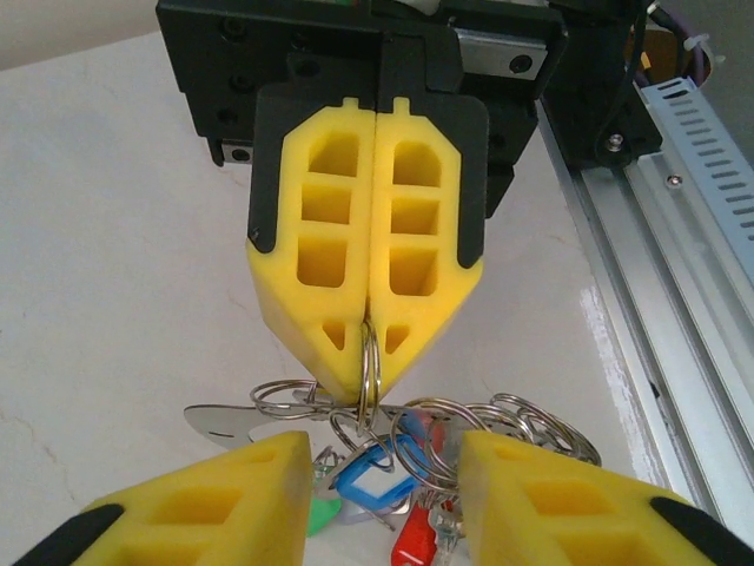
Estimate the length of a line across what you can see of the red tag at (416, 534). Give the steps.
True size ≈ 1.9 cm
Endpoints: (399, 534), (435, 534)
Size in the image = 435 − 399 = 36 px
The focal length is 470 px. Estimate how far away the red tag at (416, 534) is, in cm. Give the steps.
Depth = focal length × true size / size in the image = 470 × 1.9 / 36 = 24.8 cm
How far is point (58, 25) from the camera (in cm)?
62.3
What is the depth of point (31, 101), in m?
0.56
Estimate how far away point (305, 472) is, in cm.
8.8
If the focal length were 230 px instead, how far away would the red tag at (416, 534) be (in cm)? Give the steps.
Depth = focal length × true size / size in the image = 230 × 1.9 / 36 = 12.1 cm
